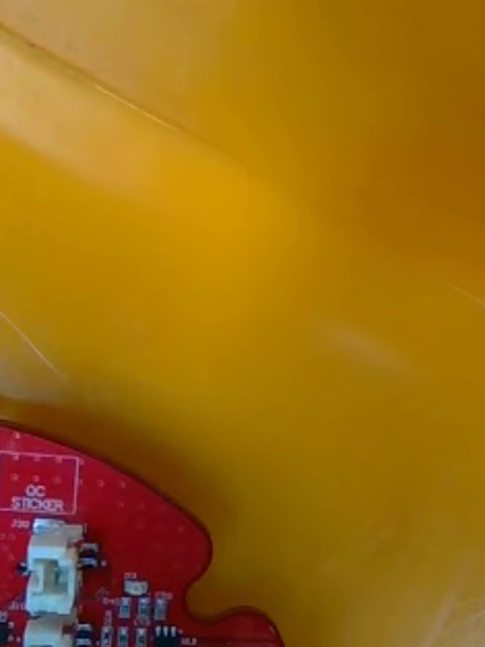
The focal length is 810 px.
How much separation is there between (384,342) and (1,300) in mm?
53

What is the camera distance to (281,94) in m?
0.114

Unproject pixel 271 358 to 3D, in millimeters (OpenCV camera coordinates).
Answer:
(4, 5, 113)

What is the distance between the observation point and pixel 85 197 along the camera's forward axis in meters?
0.111

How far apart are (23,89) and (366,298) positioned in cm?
5.3

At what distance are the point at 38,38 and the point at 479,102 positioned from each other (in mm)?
60

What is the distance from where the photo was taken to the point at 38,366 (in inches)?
4.30

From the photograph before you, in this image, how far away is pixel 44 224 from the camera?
110 millimetres

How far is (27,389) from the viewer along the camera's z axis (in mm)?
109

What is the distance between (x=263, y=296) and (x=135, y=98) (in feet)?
0.102

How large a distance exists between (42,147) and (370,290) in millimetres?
48

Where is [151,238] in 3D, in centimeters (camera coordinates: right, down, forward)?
(-1.2, -1.1, 11.2)

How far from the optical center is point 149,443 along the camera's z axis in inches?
4.37

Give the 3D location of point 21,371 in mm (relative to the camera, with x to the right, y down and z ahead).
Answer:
(-29, 7, 109)

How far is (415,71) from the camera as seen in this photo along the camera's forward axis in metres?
0.116

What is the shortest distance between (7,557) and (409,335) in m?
0.062

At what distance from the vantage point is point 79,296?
0.110 m

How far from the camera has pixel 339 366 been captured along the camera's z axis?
115 millimetres
